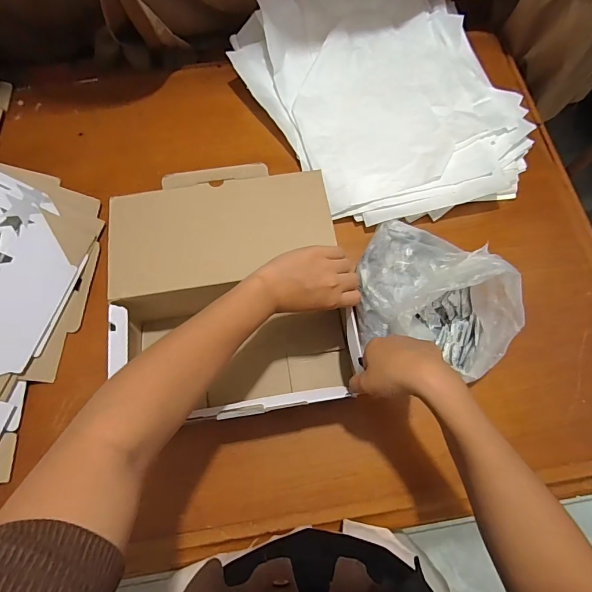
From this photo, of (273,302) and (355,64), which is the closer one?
(273,302)

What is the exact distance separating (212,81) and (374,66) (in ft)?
0.93

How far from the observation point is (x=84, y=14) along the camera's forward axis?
689 mm

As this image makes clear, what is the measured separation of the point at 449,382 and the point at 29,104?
2.612ft

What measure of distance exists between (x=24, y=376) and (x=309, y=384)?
0.37 metres

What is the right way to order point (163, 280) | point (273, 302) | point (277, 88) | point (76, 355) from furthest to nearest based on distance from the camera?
point (277, 88) > point (76, 355) > point (163, 280) > point (273, 302)

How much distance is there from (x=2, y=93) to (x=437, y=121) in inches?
28.75

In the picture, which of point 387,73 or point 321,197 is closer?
point 321,197

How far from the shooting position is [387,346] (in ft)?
1.21

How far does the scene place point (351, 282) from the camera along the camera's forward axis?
0.42 m

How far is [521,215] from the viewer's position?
579 millimetres

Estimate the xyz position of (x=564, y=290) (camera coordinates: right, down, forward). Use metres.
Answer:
(0.384, -0.008, 0.542)

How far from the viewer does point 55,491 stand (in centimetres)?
21.0

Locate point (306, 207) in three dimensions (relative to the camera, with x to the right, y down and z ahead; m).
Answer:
(0.014, -0.114, 0.492)

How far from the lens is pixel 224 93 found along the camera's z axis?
663 millimetres

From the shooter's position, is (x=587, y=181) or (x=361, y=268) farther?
(x=587, y=181)

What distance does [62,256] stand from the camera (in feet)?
1.76

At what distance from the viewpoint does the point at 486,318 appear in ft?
1.57

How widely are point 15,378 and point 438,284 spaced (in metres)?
0.54

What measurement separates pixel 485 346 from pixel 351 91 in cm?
44.8

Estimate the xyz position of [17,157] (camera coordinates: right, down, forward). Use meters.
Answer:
(-0.439, -0.217, 0.599)

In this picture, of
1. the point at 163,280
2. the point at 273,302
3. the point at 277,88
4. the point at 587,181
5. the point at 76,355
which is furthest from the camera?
the point at 587,181

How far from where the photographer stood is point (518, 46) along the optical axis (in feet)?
2.19
